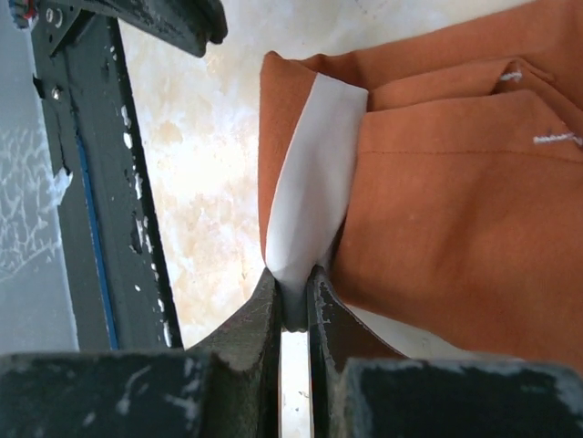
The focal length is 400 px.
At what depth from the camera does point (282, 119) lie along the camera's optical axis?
128mm

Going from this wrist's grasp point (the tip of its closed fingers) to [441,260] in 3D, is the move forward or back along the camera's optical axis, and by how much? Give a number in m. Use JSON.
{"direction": "back", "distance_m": 0.034}

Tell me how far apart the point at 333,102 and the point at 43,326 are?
1.152 ft

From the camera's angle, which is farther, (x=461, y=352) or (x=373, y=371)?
(x=461, y=352)

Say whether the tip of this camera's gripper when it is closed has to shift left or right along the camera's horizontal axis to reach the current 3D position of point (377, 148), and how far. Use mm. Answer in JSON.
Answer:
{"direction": "right", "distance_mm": 24}

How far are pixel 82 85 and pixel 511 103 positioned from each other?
294mm

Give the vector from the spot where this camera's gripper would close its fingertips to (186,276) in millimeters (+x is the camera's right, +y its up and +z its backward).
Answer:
(-62, -11, -76)

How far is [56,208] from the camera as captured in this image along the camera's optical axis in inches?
12.72

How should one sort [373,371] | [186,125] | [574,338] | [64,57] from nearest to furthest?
[373,371]
[574,338]
[186,125]
[64,57]

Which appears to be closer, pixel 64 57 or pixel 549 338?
pixel 549 338

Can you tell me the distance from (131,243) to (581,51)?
0.248 meters

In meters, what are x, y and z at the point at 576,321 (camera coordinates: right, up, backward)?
(0.074, -0.027, -0.098)

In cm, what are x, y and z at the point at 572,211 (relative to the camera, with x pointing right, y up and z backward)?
(7.3, 0.2, -9.8)

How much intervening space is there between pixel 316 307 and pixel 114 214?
0.213m

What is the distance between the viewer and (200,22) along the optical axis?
0.324 feet

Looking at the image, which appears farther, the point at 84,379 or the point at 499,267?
the point at 499,267

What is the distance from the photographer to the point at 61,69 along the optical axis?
310 mm

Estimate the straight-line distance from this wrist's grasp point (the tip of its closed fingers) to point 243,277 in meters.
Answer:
0.053

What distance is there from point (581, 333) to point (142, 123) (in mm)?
243

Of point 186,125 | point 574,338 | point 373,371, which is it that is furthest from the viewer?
point 186,125

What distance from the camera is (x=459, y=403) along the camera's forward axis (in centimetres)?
3.0

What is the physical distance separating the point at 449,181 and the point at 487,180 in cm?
1.0

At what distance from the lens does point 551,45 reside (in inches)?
4.07

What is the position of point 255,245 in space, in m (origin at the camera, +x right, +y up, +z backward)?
(-0.017, -0.012, -0.188)

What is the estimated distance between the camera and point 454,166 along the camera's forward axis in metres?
0.109

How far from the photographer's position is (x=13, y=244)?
398 mm

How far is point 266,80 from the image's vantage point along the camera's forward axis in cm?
13.2
